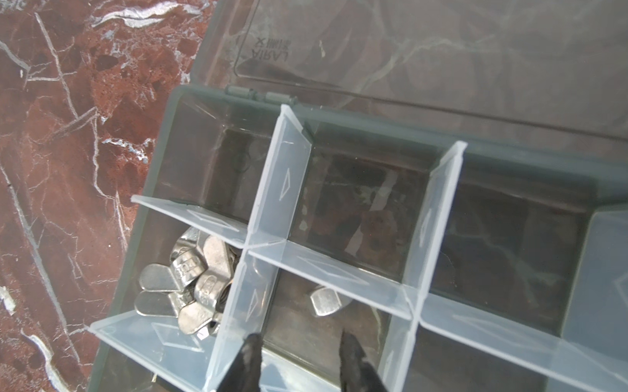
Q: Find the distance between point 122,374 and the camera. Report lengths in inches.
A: 6.1 inches
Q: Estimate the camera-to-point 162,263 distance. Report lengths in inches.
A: 6.3 inches
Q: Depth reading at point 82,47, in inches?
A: 9.3 inches
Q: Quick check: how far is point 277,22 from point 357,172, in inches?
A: 4.7 inches
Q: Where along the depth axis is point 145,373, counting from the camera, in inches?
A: 6.9 inches
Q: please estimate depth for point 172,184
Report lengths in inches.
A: 6.1 inches
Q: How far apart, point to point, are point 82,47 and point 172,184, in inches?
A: 8.0 inches
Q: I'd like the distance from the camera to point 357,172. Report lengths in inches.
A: 6.4 inches
